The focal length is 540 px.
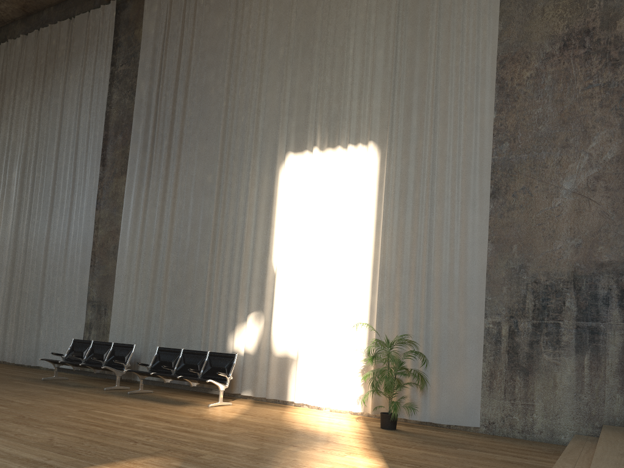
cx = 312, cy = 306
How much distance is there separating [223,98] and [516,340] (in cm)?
704

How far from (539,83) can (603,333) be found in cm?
365

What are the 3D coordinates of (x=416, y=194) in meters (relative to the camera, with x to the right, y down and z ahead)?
(1.61, -1.73, 8.27)

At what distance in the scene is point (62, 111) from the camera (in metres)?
13.0

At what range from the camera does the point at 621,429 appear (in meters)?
6.45

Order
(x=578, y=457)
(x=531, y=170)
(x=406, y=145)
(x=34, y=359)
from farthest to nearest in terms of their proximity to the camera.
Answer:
(x=34, y=359) > (x=406, y=145) > (x=531, y=170) > (x=578, y=457)

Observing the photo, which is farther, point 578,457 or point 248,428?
point 248,428

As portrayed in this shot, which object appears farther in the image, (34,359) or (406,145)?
(34,359)

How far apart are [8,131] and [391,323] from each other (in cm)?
1202

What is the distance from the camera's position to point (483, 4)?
8044 mm

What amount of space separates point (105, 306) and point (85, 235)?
68.4 inches

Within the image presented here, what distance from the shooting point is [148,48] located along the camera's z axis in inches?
461

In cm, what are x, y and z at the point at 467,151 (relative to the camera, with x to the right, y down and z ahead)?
(230, -229, 792)

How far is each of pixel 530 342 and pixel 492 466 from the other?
2.62 m

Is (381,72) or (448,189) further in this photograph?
(381,72)

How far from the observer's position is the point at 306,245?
908cm

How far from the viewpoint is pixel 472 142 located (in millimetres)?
7901

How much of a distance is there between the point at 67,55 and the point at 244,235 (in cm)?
756

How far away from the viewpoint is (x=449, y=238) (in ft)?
26.1

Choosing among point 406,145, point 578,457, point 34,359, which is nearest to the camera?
point 578,457

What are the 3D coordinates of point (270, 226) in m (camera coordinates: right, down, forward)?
(-0.73, -1.43, 9.55)

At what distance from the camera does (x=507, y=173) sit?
25.5 ft

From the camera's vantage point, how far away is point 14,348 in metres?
13.1
